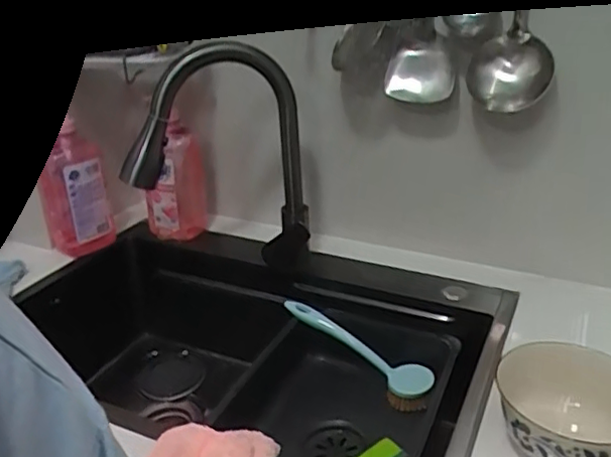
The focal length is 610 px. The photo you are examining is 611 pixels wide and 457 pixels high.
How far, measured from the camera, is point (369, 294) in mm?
864

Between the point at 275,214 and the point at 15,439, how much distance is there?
0.741 meters

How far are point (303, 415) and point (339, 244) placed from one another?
27.3cm

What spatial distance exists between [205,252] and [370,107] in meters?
0.347

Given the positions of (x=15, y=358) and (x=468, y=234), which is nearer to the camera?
(x=15, y=358)

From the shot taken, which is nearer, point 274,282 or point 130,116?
point 274,282

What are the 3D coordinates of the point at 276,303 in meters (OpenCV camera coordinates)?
(-0.044, 0.114, 0.923)

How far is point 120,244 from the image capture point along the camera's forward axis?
1.037 meters

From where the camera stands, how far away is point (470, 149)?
2.596ft

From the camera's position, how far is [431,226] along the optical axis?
94.9 cm

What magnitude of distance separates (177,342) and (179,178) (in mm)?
294

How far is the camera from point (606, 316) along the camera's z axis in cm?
86.1

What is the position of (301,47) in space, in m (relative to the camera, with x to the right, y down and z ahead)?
(-0.005, -0.248, 0.830)

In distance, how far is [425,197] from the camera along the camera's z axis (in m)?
0.915

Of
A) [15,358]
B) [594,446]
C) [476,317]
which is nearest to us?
[15,358]

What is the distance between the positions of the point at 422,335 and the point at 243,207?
0.361 metres

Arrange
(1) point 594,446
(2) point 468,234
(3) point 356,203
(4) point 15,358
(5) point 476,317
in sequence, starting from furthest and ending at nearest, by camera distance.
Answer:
(3) point 356,203 > (2) point 468,234 > (5) point 476,317 > (1) point 594,446 > (4) point 15,358

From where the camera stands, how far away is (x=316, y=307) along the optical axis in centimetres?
87.6

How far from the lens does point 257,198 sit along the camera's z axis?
3.147 feet

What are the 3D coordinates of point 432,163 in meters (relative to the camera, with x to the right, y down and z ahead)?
(0.179, -0.092, 0.859)

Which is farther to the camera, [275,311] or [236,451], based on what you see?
[275,311]

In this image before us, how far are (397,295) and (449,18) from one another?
1.209 feet

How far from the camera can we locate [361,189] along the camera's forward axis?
1011 mm
